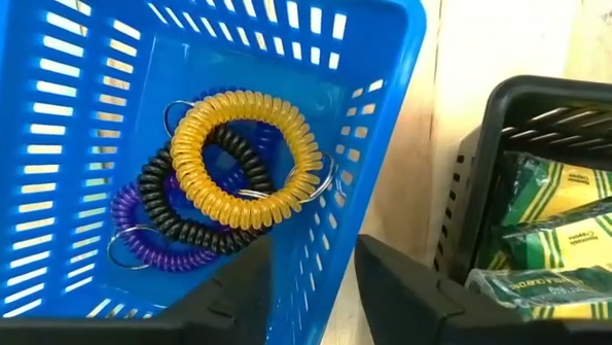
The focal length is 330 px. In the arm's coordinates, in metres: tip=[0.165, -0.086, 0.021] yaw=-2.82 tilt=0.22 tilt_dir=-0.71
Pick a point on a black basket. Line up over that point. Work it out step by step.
Black basket: at (548, 113)
Where the gripper would land: (316, 246)
Gap right in the picture ≈ 0.064 m
Gap up in the picture ≈ 0.042 m
Picture right, in the arm's axes = (cos(yaw), sin(yaw)) = (cos(-2.82), sin(-2.82)) = (-0.949, -0.316)
Picture up, in the arm's axes = (-sin(yaw), cos(yaw)) = (0.316, -0.949)
Move = gap right × picture right + gap up × picture up = 0.064 × (-0.949, -0.316) + 0.042 × (0.316, -0.949) = (-0.047, -0.060) m
New position = tip + move = (0.165, -0.086) + (-0.047, -0.060) = (0.118, -0.146) m
Distance to move = √((-0.047)² + (-0.060)²) = 0.076 m
Already lined up (within 0.02 m)? 0.076 ≥ 0.02, so no
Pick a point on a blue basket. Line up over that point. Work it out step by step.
Blue basket: at (96, 60)
Where the gripper would land: (316, 246)
Gap right in the picture ≈ -0.084 m
Gap up in the picture ≈ 0.065 m
Picture right, in the arm's axes = (cos(yaw), sin(yaw)) = (cos(-2.82), sin(-2.82)) = (-0.949, -0.316)
Picture up, in the arm's axes = (-sin(yaw), cos(yaw)) = (0.316, -0.949)
Move = gap right × picture right + gap up × picture up = -0.084 × (-0.949, -0.316) + 0.065 × (0.316, -0.949) = (0.100, -0.035) m
New position = tip + move = (0.165, -0.086) + (0.100, -0.035) = (0.265, -0.121) m
Distance to move = √(0.100² + (-0.035)²) = 0.106 m
Already lined up (within 0.02 m)? 0.106 ≥ 0.02, so no
